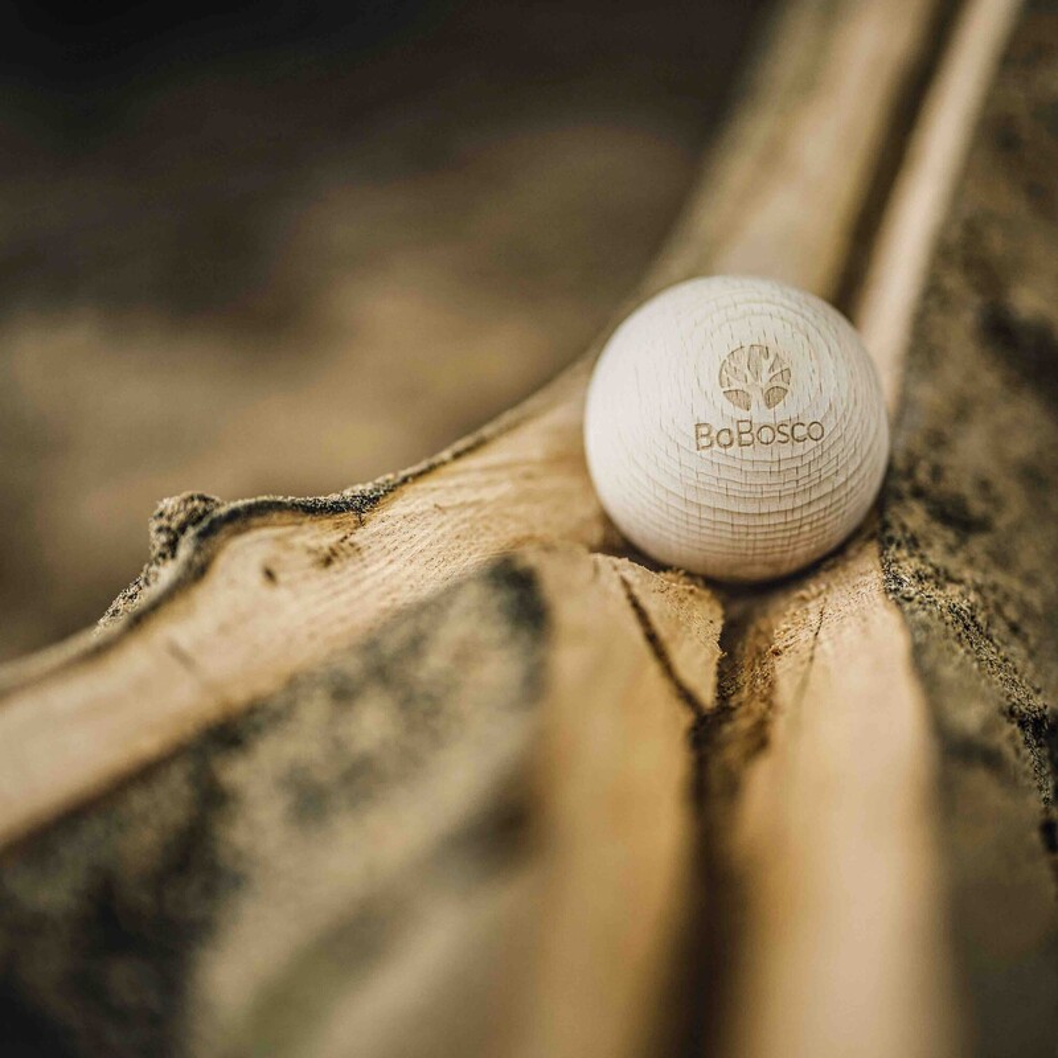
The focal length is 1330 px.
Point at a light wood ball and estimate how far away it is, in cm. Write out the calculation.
Location: (735, 427)
Edges: (624, 322), (847, 533)
Span in the image = sqrt((847 - 624)^2 + (533 - 322)^2) = 307 px
Real span ≈ 5.0 cm
Depth = focal length * real span / span in the image = 1330 * 5.0 / 307 = 21.7 cm
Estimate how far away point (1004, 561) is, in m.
0.248
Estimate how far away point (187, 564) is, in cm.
19.2
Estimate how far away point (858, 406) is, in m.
0.219
